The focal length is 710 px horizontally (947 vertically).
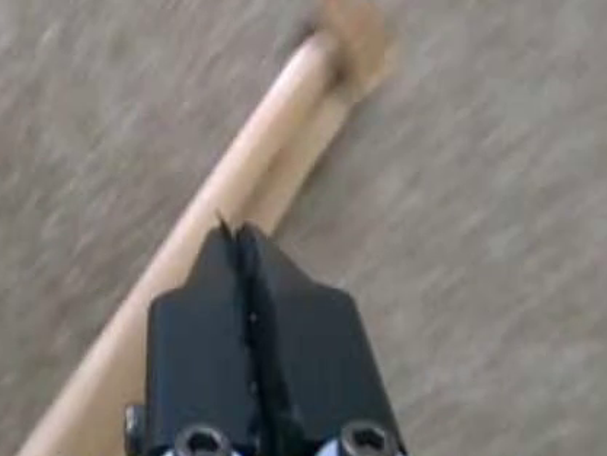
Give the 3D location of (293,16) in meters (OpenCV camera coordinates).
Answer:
(-0.004, -0.043, 0.197)

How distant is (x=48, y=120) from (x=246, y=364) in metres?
0.096

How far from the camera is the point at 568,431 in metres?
0.157

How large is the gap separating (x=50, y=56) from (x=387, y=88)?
89 millimetres

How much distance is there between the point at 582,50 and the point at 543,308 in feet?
0.204

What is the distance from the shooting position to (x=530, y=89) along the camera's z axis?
19.5 cm

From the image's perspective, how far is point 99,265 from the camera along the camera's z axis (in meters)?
0.160

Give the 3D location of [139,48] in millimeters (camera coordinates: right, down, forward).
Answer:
(-44, -36, 187)

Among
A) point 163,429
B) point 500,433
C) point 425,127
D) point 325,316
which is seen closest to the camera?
point 163,429

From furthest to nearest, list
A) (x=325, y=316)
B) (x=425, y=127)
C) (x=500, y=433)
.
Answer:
(x=425, y=127) > (x=500, y=433) > (x=325, y=316)

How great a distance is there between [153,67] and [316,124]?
45mm

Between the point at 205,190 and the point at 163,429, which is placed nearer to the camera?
the point at 163,429

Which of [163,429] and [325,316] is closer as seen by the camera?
[163,429]

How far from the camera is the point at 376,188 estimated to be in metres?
0.177

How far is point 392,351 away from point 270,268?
4.8cm

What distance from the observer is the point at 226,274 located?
124mm

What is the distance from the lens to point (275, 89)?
0.178 meters

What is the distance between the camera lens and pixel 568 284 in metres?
0.171

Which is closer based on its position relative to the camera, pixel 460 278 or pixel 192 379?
pixel 192 379

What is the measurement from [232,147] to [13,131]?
57 millimetres

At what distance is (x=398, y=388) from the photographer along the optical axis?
0.512 feet

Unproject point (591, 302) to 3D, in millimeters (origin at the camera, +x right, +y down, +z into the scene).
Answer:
(63, 13, 170)

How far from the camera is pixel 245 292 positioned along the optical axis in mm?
124
